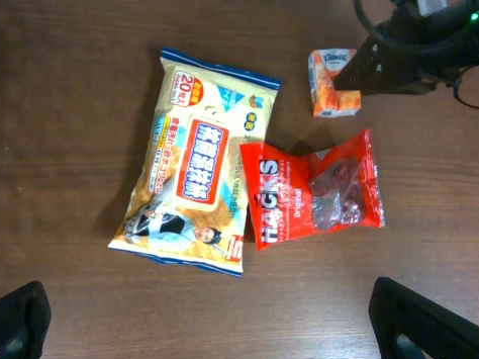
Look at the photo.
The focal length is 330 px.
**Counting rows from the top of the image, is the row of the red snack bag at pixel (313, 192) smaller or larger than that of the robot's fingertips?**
The row number is smaller for the red snack bag at pixel (313, 192).

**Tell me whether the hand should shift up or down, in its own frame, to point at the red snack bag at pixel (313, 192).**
For pointing at the red snack bag at pixel (313, 192), the required vertical shift in the end effector's frame is down.

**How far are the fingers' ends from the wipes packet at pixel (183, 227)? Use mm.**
Looks like 228 mm.

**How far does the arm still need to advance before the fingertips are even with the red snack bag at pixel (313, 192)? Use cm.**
The red snack bag at pixel (313, 192): 23.5 cm.

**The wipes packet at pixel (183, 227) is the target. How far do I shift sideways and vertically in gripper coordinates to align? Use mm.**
Aligning the claw with the wipes packet at pixel (183, 227) in the gripper frame takes 28 mm to the left and 108 mm down.

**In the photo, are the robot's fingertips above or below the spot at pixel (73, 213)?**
In the photo, the robot's fingertips are below the spot at pixel (73, 213).

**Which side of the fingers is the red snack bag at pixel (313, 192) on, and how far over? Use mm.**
Roughly 107 mm to the right for the red snack bag at pixel (313, 192).

